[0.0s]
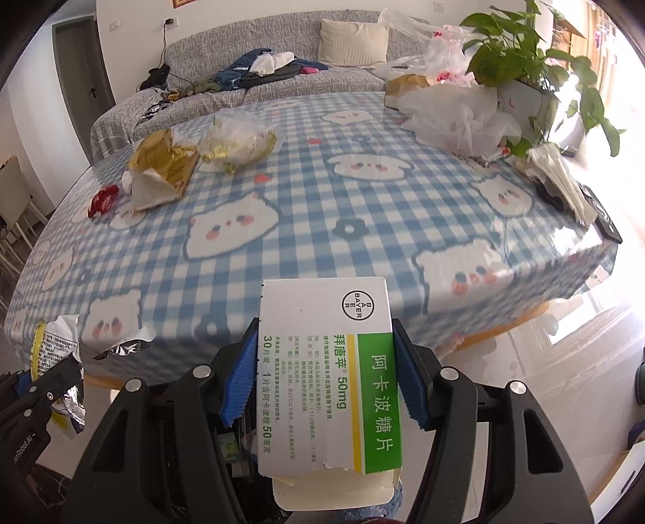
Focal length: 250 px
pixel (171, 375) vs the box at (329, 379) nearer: The box at (329, 379).
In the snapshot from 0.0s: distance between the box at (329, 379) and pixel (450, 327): 203 millimeters.
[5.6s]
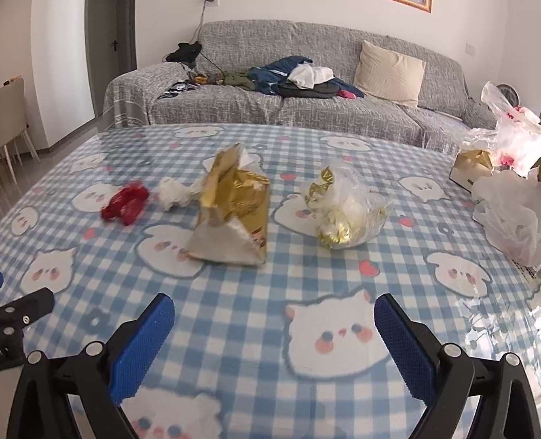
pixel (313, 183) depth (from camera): 255 millimeters.
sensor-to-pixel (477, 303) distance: 202 millimeters.
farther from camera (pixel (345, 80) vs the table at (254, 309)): Pixel (345, 80).
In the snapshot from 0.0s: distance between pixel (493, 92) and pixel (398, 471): 527 millimeters.
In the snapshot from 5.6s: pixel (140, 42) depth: 1458 millimeters.
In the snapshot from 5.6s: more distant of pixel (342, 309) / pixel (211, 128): Pixel (211, 128).
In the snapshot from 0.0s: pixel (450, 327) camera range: 244 millimeters.
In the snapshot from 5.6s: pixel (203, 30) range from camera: 1308 millimeters.
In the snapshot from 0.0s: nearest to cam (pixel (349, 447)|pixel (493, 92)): Pixel (349, 447).
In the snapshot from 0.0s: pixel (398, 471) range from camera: 74 millimeters.
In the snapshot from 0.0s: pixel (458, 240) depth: 213 millimeters.
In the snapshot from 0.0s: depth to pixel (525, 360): 549 millimeters.
